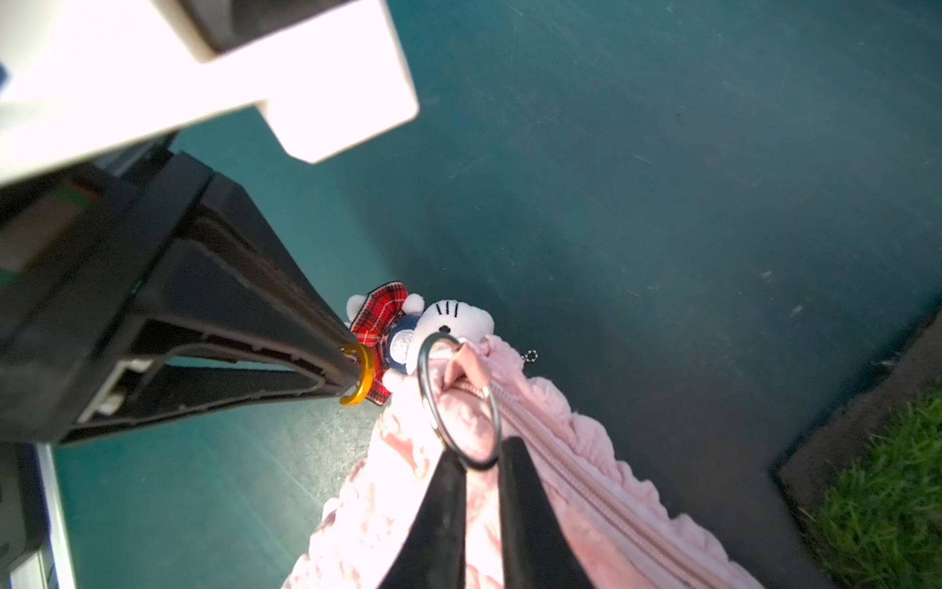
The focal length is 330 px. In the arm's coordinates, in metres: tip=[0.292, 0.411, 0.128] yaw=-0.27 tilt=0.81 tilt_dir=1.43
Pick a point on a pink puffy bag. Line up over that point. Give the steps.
Pink puffy bag: at (351, 563)
Spot straight below the gripper: (503, 438)
Offset right in the image ≈ -0.060 m
Offset up in the image ≈ -0.041 m
Image right, in the arm's axes = (cos(yaw), sin(yaw)) = (cos(-0.27), sin(-0.27)) = (0.964, -0.267)
Image up, in the arm's axes = (-sin(yaw), cos(yaw)) = (0.267, 0.964)
Move = offset right * image right + offset up * image up = -0.060 * (0.964, -0.267) + (-0.041) * (0.267, 0.964) = (-0.069, -0.024) m
New position = tip + move = (0.292, 0.411) + (-0.069, -0.024) = (0.223, 0.387) m
Distance to move = sqrt((-0.069)^2 + (-0.024)^2) = 0.073 m
Lined up before moving (within 0.02 m)? 0.073 >= 0.02, so no
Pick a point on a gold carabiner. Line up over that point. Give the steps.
Gold carabiner: at (358, 350)
Spot straight below the gripper: (503, 438)
Offset right in the image ≈ -0.055 m
Offset up in the image ≈ 0.036 m
Image right, in the arm's axes = (cos(yaw), sin(yaw)) = (cos(-0.27), sin(-0.27)) = (0.964, -0.267)
Image up, in the arm's axes = (-sin(yaw), cos(yaw)) = (0.267, 0.964)
Move = offset right * image right + offset up * image up = -0.055 * (0.964, -0.267) + 0.036 * (0.267, 0.964) = (-0.043, 0.049) m
New position = tip + move = (0.292, 0.411) + (-0.043, 0.049) = (0.249, 0.460) m
Distance to move = sqrt((-0.043)^2 + 0.049^2) = 0.065 m
Lined up before moving (within 0.02 m)? 0.065 >= 0.02, so no
